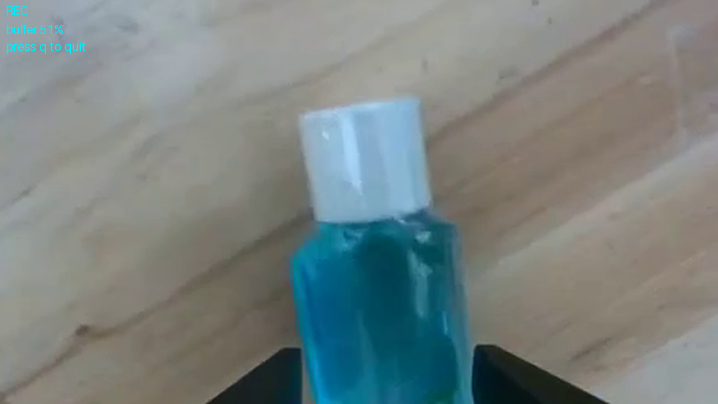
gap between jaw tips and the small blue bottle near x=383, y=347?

11 millimeters.

